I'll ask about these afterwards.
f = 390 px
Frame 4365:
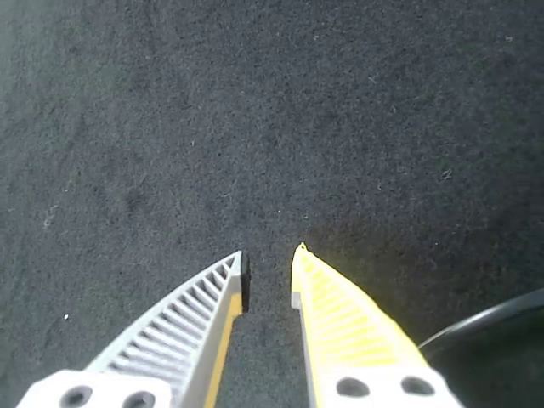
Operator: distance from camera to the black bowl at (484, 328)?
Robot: roughly 123 millimeters
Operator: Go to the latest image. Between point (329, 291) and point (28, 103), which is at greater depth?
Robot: point (28, 103)
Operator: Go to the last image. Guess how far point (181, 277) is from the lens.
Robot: roughly 176 millimeters
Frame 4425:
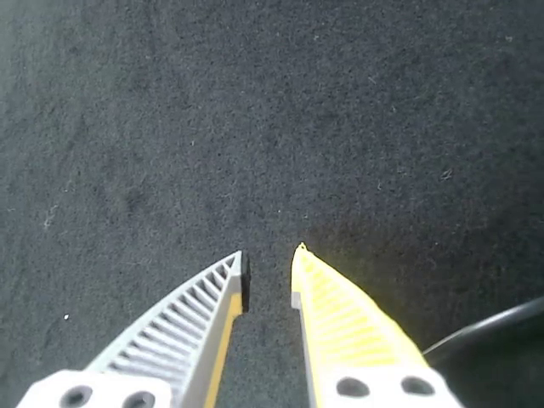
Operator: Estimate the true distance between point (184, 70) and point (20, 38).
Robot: roughly 137 millimeters
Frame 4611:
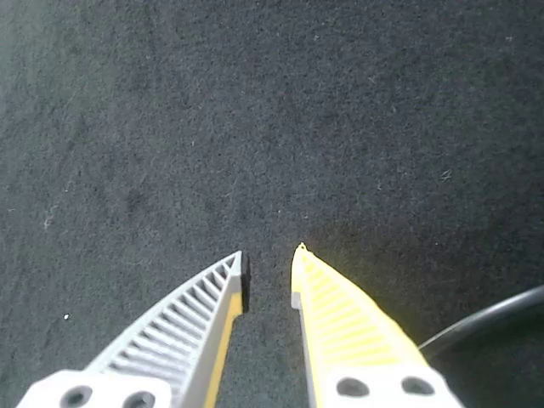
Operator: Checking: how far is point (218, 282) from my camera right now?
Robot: roughly 113 millimeters
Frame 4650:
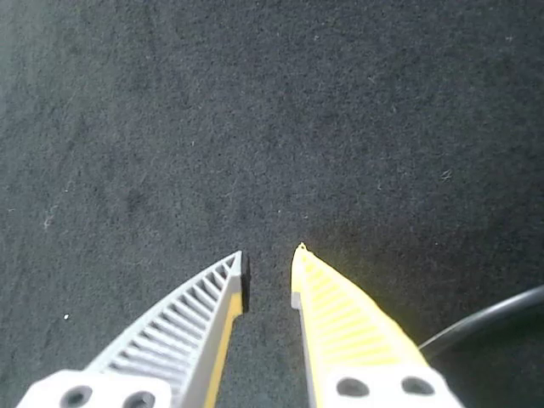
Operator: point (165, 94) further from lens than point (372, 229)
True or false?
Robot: true
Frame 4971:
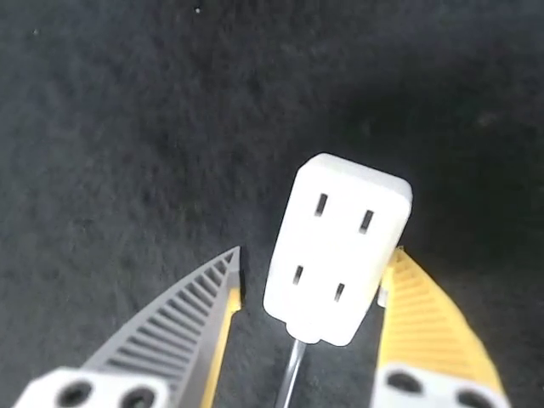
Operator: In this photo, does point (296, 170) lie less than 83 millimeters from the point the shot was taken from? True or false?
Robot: false
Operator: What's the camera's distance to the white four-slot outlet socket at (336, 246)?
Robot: roughly 103 millimeters
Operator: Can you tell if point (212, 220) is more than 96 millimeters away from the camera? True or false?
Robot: true
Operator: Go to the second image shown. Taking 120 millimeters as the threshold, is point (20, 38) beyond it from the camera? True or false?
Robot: true
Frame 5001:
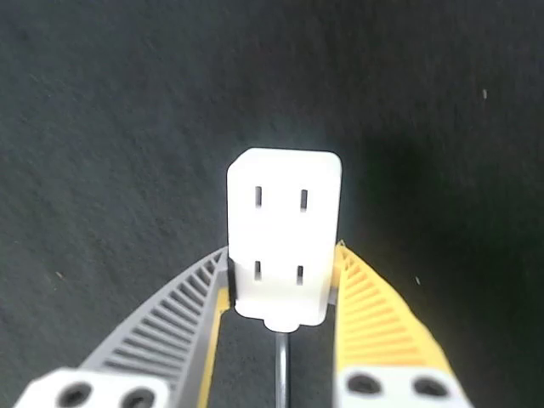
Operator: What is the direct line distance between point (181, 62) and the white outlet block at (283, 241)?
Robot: roughly 99 millimeters
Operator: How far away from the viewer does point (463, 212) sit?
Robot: roughly 151 millimeters
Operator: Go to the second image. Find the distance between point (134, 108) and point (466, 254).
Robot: roughly 171 millimeters
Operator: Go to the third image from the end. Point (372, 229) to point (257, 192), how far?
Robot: roughly 52 millimeters
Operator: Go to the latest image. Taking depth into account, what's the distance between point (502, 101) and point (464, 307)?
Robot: roughly 80 millimeters
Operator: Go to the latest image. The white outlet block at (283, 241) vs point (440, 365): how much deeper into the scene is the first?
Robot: roughly 32 millimeters
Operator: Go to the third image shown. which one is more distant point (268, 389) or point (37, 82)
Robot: point (37, 82)
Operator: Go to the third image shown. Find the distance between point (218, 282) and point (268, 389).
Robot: roughly 66 millimeters
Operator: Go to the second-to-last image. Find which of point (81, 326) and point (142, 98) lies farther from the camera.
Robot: point (81, 326)
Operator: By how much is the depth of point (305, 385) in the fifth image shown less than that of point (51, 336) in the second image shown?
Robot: 48 millimeters
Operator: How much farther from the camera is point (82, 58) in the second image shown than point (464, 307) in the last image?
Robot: 76 millimeters
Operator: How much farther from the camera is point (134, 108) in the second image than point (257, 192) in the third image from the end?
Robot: 36 millimeters
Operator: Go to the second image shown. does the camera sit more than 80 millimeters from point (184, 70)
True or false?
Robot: true
